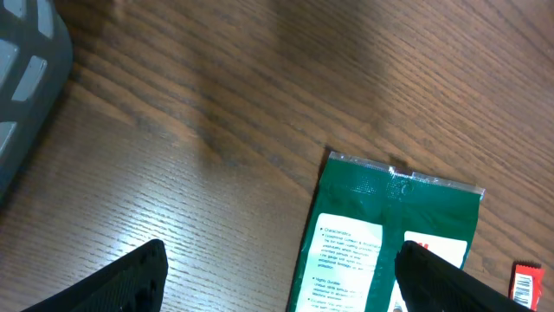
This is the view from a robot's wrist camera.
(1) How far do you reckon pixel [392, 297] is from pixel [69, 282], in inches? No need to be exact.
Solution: It comes to 9 inches.
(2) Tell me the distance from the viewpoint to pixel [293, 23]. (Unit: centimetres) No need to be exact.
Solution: Close to 19 centimetres.
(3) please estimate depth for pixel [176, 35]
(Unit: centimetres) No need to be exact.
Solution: About 18 centimetres from the camera.
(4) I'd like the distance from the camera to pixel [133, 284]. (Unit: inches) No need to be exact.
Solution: Roughly 3 inches.
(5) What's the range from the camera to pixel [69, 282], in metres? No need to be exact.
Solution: Estimated at 0.18 metres.
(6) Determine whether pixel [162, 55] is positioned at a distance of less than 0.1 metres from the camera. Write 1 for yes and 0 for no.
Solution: 0
